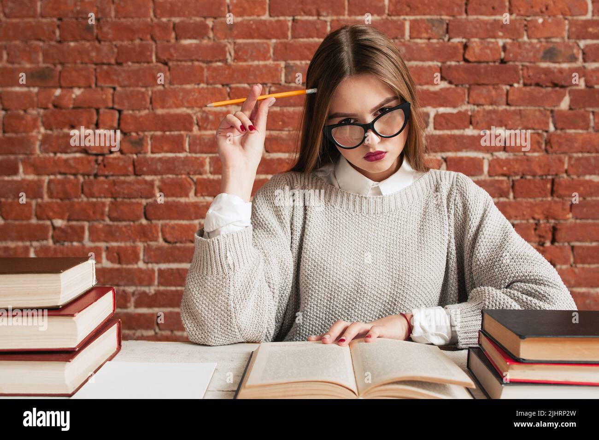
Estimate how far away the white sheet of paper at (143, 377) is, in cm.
70.9
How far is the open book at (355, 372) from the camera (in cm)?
65.3
